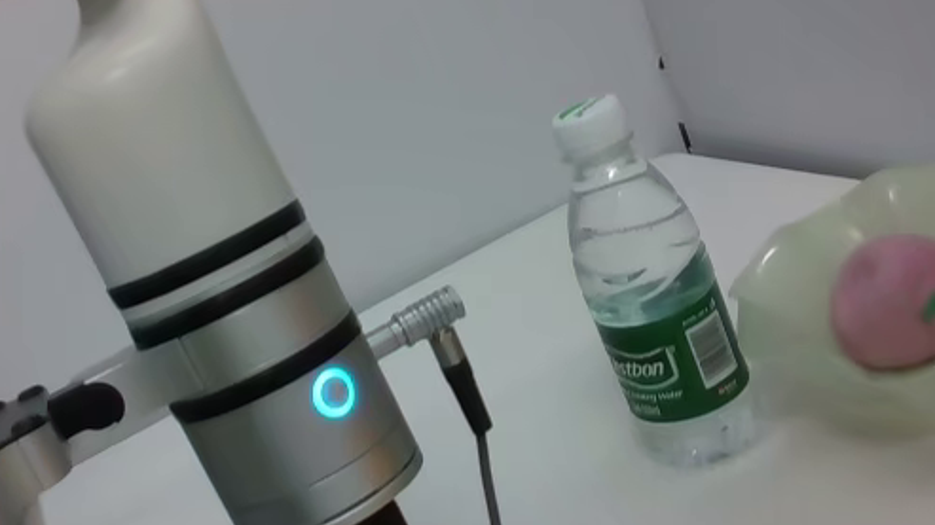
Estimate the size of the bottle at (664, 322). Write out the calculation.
Actual span ≈ 17.9 cm
Endpoints: (581, 105), (716, 459)
Span in the image = √((716 − 581)² + (459 − 105)²) = 379 px
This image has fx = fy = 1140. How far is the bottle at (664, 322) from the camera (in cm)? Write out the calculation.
Distance = focal length × actual span ÷ span in the image = 1140 × 17.9 ÷ 379 = 53.8 cm
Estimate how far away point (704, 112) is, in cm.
95.4
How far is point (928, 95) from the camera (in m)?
0.693
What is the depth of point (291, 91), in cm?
89.3
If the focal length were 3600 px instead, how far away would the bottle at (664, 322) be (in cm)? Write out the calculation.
Distance = focal length × actual span ÷ span in the image = 3600 × 17.9 ÷ 379 = 170.0 cm
